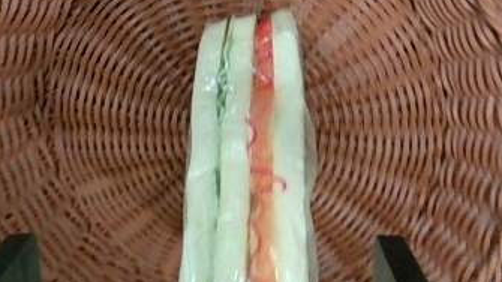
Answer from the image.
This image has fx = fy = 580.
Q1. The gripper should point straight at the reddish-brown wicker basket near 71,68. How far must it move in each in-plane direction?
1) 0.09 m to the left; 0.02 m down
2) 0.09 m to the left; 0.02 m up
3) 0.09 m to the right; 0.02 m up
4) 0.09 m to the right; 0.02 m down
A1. 2) 0.09 m to the left; 0.02 m up

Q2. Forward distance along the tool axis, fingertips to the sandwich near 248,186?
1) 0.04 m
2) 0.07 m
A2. 2) 0.07 m

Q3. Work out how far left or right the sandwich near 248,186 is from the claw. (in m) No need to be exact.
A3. 0.01 m to the right.

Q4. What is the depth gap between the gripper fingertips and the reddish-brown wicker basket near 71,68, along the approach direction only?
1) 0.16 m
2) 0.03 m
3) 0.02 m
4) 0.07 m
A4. 1) 0.16 m

